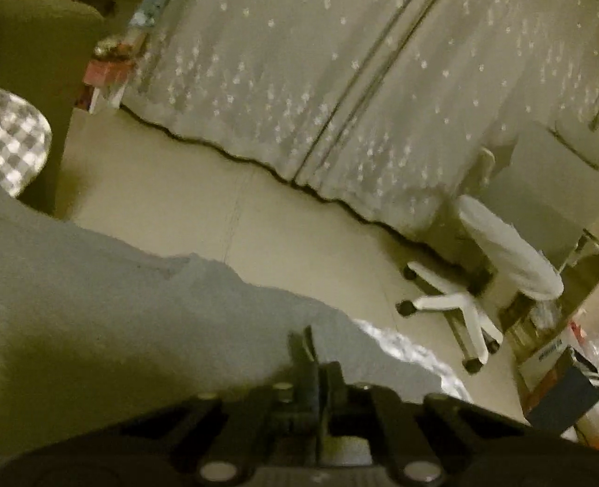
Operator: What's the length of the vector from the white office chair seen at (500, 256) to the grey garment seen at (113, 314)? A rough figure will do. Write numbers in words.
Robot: One hundred eleven centimetres
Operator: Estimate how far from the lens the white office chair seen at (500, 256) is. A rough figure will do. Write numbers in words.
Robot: Ninety-eight centimetres
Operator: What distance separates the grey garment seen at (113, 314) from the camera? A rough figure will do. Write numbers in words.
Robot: Fifteen centimetres
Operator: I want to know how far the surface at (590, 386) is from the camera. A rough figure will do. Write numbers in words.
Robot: Eighty-one centimetres
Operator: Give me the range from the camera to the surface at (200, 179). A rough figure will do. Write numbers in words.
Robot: One hundred thirty centimetres
